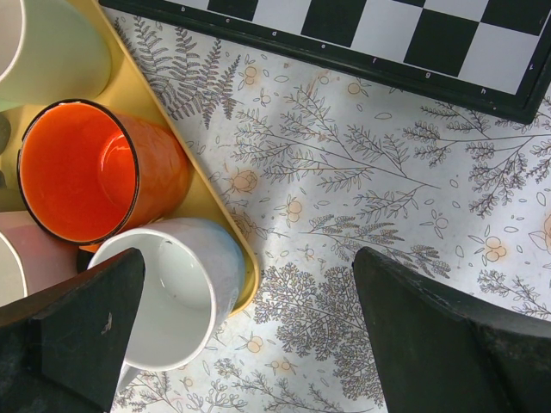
Prompt: Let me know the depth of the point at <279, 42>.
Response: roughly 0.262 m

Prompt: distance camera the point at <46, 298>
Response: roughly 0.088 m

Prompt: depth from camera for the point at <102, 268>
Response: roughly 0.112 m

Prompt: Which is at a greater distance from the camera, the point at <120, 387> or the point at <35, 352>?
Response: the point at <120, 387>

Prompt: How far is the point at <34, 290> from where the picture was taken?
Response: roughly 0.206 m

Prompt: What's the distance from my viewpoint to the point at <309, 261>?
Response: roughly 0.292 m

Prompt: Distance of the point at <35, 352> relative to the point at <34, 290>?
Response: roughly 0.165 m

Prompt: What distance is there between the point at <102, 268> and the point at <120, 387>?
Response: roughly 0.204 m

